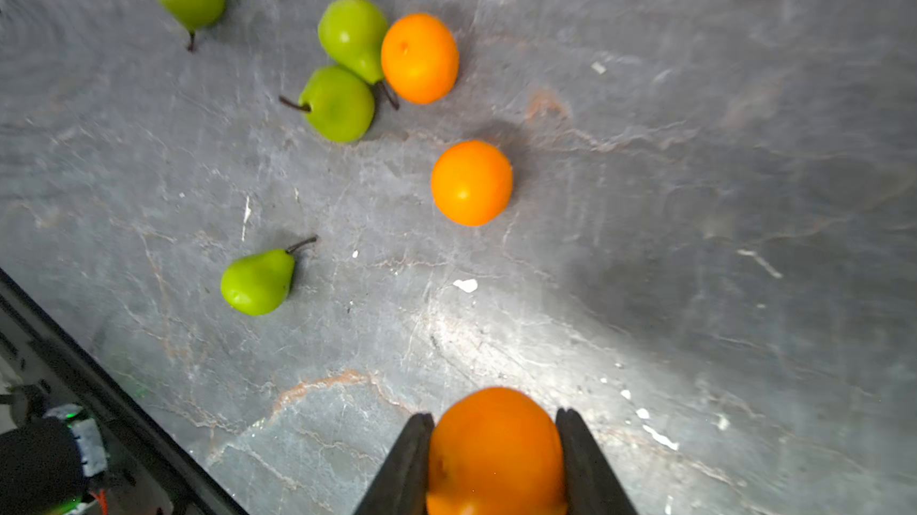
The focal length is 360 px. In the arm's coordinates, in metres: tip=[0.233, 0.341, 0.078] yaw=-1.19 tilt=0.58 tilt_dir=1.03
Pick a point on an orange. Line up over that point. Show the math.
Orange: at (495, 497)
Where the gripper would land: (489, 430)
Gap right in the picture ≈ 0.010 m
Gap up in the picture ≈ 0.001 m
Picture right, in the arm's axes = (cos(yaw), sin(yaw)) = (cos(-1.19), sin(-1.19)) = (0.372, -0.928)
Picture up, in the arm's axes = (-sin(yaw), cos(yaw)) = (0.928, 0.372)
Move = gap right × picture right + gap up × picture up = 0.010 × (0.372, -0.928) + 0.001 × (0.928, 0.372) = (0.005, -0.009) m
Target = tip + move = (0.233, 0.341) + (0.005, -0.009) = (0.238, 0.332) m
Length of the move = √(0.005² + (-0.009)²) = 0.010 m
Already lined up (within 0.02 m)? 0.010 < 0.02, so yes
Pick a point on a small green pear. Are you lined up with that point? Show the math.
Small green pear: at (256, 278)
Where the gripper would land: (489, 430)
Gap right in the picture ≈ -0.141 m
Gap up in the picture ≈ 0.024 m
Picture right, in the arm's axes = (cos(yaw), sin(yaw)) = (cos(-1.19), sin(-1.19)) = (0.372, -0.928)
Picture up, in the arm's axes = (-sin(yaw), cos(yaw)) = (0.928, 0.372)
Move = gap right × picture right + gap up × picture up = -0.141 × (0.372, -0.928) + 0.024 × (0.928, 0.372) = (-0.030, 0.140) m
Target = tip + move = (0.233, 0.341) + (-0.030, 0.140) = (0.203, 0.481) m
Length of the move = √((-0.030)² + 0.140²) = 0.143 m
Lined up (within 0.02 m)? 0.143 ≥ 0.02, so no
